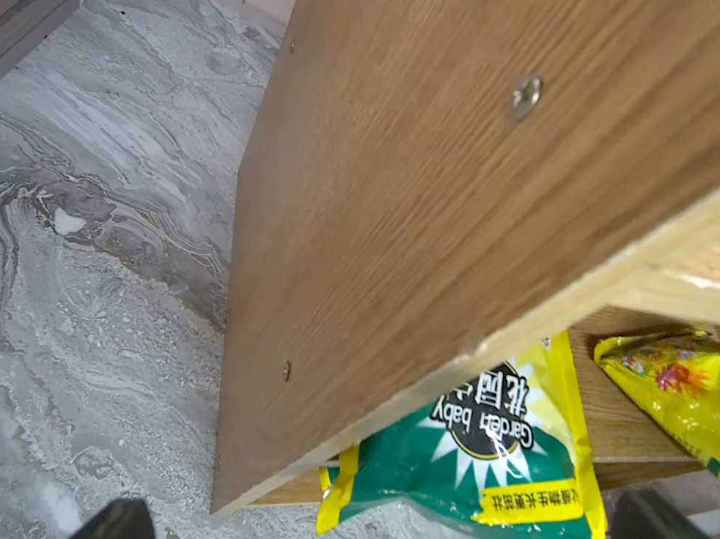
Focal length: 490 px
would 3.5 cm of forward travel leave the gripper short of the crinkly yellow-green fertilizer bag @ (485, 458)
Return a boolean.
True

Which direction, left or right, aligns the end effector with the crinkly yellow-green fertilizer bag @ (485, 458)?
right

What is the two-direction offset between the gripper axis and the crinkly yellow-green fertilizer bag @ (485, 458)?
Right: 3.9 cm, then down: 6.7 cm

